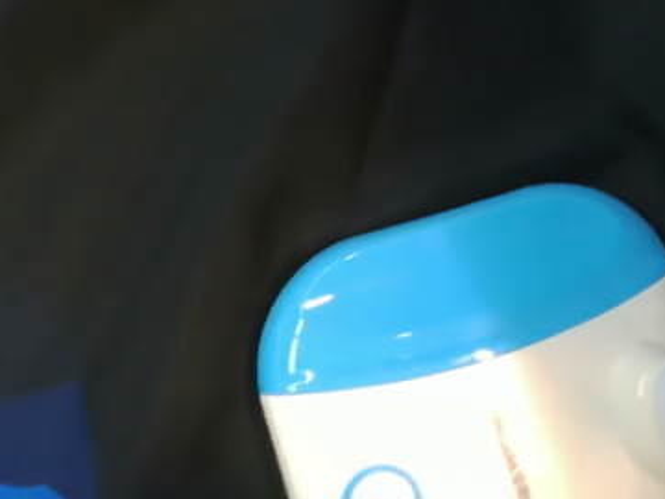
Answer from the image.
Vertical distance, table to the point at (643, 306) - 2.2 centimetres
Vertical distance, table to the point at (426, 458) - 2.6 centimetres
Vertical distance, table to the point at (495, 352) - 2.5 centimetres
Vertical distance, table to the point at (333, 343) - 1.7 centimetres
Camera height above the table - 29.1 centimetres
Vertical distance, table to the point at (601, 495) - 2.8 centimetres
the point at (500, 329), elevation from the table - 2.4 centimetres
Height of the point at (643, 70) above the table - 0.0 centimetres
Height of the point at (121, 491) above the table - 0.0 centimetres
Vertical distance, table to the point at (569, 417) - 2.8 centimetres
